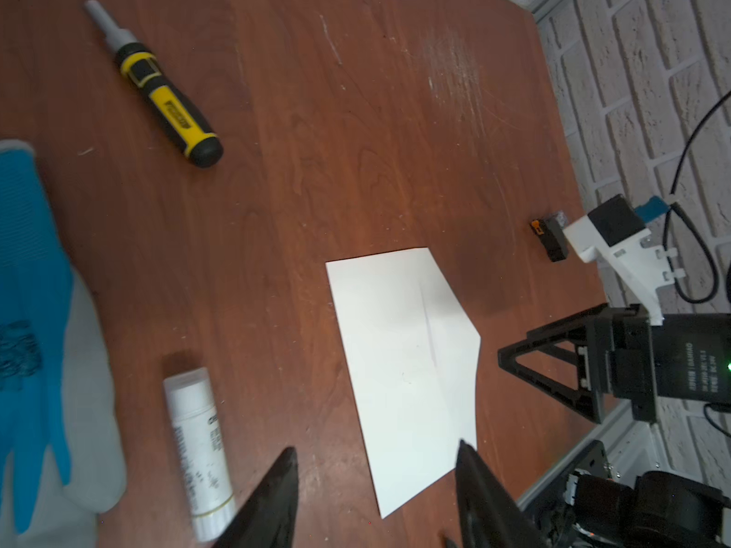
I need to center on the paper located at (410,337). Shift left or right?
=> Right.
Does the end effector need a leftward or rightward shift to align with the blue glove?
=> Left.
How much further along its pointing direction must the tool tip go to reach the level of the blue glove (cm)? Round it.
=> 8 cm.
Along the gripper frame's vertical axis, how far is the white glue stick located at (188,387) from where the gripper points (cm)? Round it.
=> Down 6 cm.
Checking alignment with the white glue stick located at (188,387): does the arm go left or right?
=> Left.
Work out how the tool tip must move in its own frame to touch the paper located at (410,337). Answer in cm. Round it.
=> Right 4 cm, down 11 cm, forward 21 cm.
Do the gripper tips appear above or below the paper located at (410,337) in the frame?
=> Below.
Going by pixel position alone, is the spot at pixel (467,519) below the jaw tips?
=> Yes.
